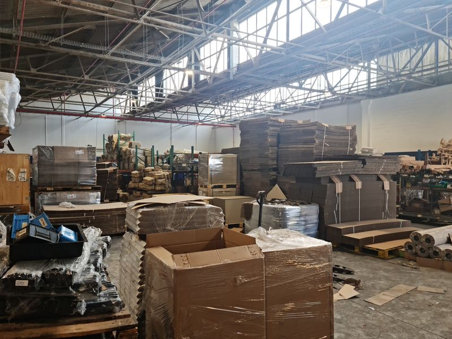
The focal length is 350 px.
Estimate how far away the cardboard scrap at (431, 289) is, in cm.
438.0
